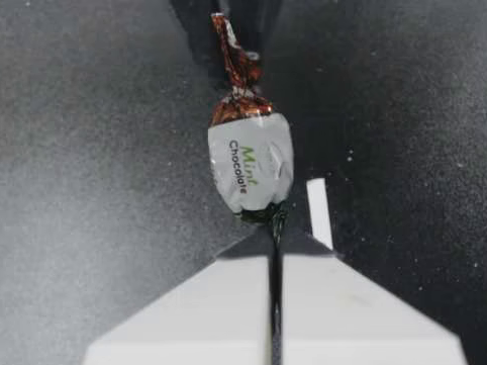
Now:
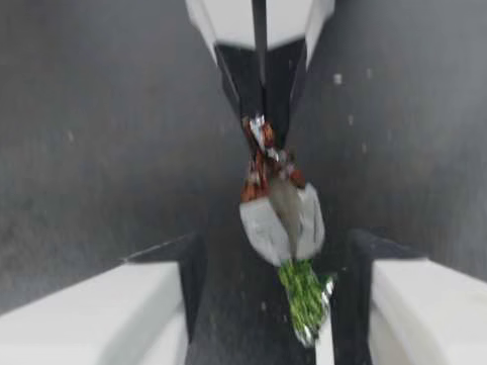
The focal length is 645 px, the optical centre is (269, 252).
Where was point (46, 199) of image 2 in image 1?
[13, 80]
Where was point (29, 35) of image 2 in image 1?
out of view
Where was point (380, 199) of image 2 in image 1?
[371, 54]
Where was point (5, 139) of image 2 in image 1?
out of view
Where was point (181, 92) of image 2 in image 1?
out of view
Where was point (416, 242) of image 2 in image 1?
[411, 101]
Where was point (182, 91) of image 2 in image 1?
out of view
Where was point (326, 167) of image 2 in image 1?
[311, 19]
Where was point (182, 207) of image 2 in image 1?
[158, 79]
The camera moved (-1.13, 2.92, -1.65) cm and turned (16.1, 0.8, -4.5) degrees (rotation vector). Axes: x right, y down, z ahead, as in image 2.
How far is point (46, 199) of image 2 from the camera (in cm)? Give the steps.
Match in image 1: (13, 80)
Lens distortion: small
With the camera's turn undone = (13, 80) rotated by (-16.1, -0.8, 4.5) degrees = (19, 245)
Disparity in y = 245 − 199 = 46 px
Pixels from centre = 245 − 252 = -7 px
Depth = (focal length × move down − pixels from centre × move ahead) / disparity = (645 × 2.92 − (-7) × (-1.65)) / 46 = (1883.4 − 11.55) / 46 = 1871.85 / 46 = 40.7 cm
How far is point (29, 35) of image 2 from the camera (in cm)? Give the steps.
Match in image 1: out of view, so can't triangulate
Depth ≈ 49.4 cm
